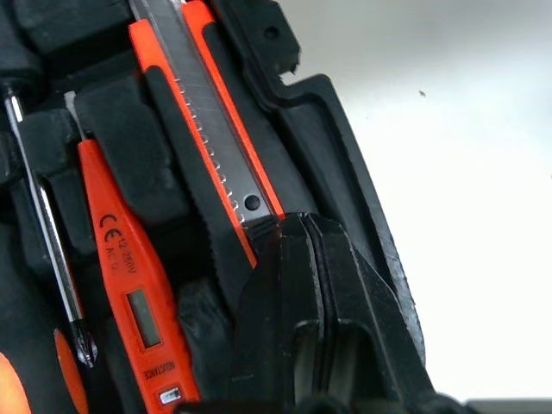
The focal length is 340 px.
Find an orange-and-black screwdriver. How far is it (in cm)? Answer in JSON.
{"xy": [139, 291], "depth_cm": 9.3}
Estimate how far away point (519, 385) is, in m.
0.11
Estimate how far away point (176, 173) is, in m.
0.10
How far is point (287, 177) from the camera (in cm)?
10.0
